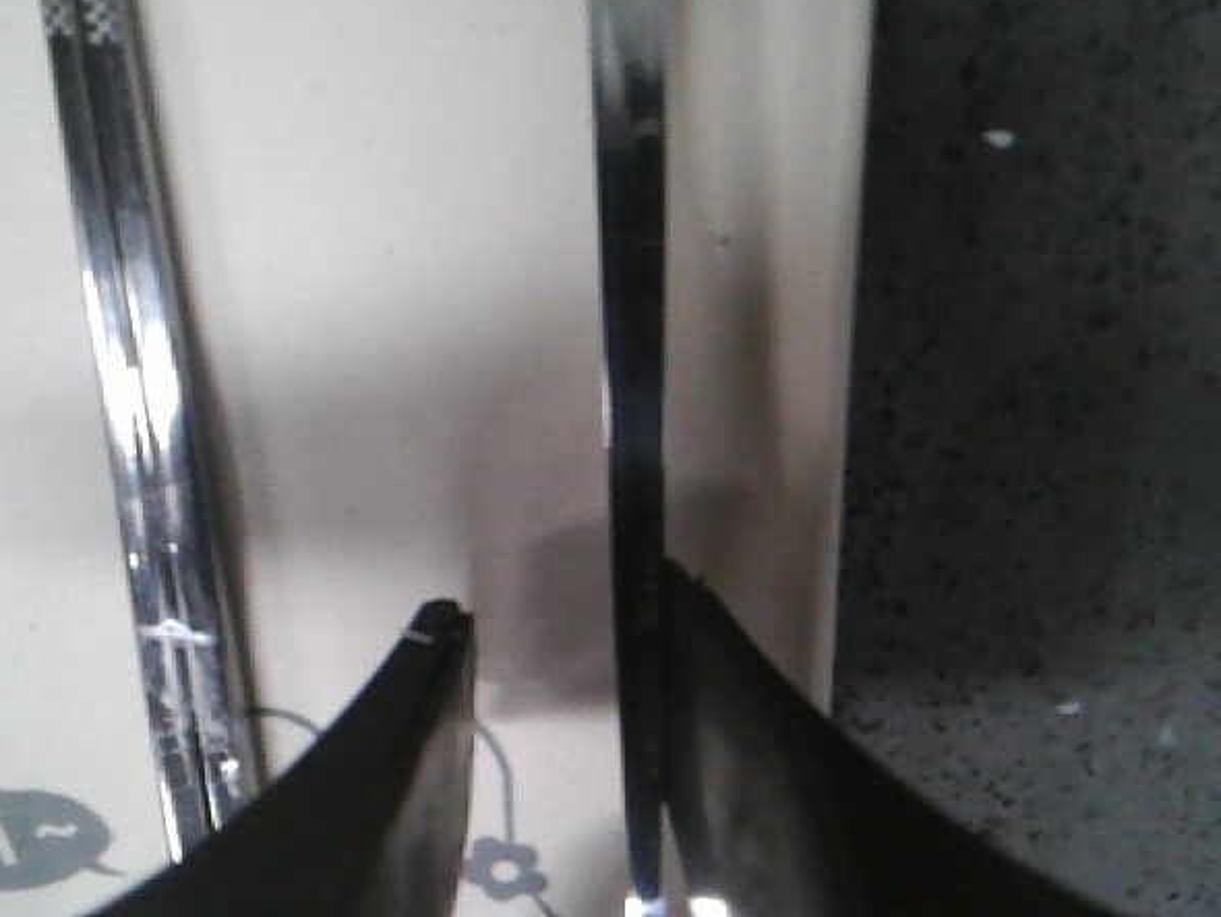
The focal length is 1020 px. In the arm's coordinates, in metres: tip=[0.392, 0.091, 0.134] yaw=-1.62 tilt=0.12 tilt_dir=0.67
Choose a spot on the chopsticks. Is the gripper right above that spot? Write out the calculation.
Chopsticks: pixel (135, 402)
Going straight down, the gripper lands at: (585, 615)
Offset right in the image ≈ -0.054 m
Offset up in the image ≈ 0.030 m
Image right, in the arm's axes = (cos(yaw), sin(yaw)) = (cos(-1.62), sin(-1.62)) = (-0.049, -0.999)
Image up, in the arm's axes = (-sin(yaw), cos(yaw)) = (0.999, -0.049)
Move = offset right * image right + offset up * image up = -0.054 * (-0.049, -0.999) + 0.030 * (0.999, -0.049) = (0.033, 0.052) m
Target = tip + move = (0.392, 0.091) + (0.033, 0.052) = (0.425, 0.143) m
Length of the move = sqrt(0.033^2 + 0.052^2) = 0.062 m
Lined up (within 0.02 m)? 0.062 >= 0.02, so no
